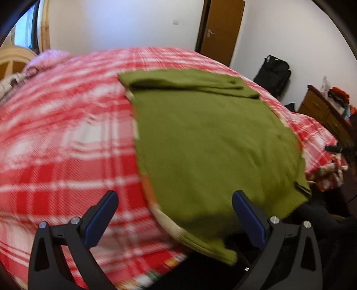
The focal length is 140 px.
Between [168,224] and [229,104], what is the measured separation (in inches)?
11.37

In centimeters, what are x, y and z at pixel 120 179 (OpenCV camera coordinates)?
(-5.9, 3.0, 13.8)

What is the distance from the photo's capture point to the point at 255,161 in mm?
192

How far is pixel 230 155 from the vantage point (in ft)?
0.628

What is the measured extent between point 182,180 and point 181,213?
3.9 cm

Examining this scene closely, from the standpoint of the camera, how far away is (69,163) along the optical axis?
0.132m

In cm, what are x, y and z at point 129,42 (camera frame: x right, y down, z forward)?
(-72.6, -175.6, 157.3)

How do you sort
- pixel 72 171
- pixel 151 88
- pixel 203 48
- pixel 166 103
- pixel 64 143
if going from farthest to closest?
pixel 203 48, pixel 151 88, pixel 166 103, pixel 64 143, pixel 72 171

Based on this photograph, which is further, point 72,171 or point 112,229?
point 72,171

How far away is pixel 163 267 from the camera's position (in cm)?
9.8

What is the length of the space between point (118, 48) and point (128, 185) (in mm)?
2394

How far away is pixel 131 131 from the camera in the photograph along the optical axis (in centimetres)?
18.8

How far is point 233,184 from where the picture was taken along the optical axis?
164 millimetres

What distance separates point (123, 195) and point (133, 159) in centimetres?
4.7

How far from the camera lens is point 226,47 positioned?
196.0cm

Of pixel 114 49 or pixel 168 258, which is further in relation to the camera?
pixel 114 49

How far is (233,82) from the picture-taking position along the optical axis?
40.2 cm
